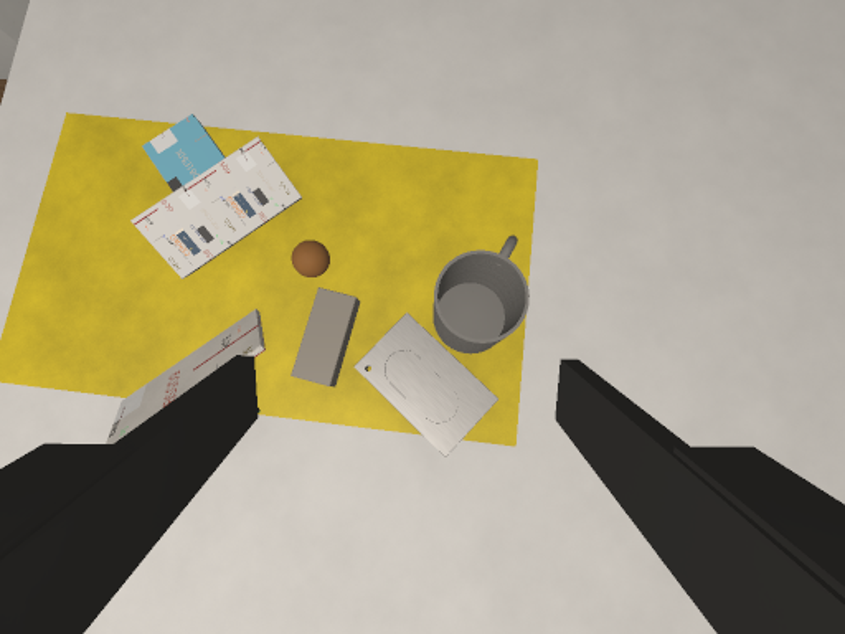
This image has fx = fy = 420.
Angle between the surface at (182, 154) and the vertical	90°
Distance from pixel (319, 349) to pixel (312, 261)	9 cm
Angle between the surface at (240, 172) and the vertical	63°
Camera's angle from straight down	10°
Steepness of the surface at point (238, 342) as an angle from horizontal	48°
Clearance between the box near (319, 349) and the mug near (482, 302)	8 cm
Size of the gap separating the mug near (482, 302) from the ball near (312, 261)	12 cm
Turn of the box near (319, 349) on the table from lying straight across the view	75°
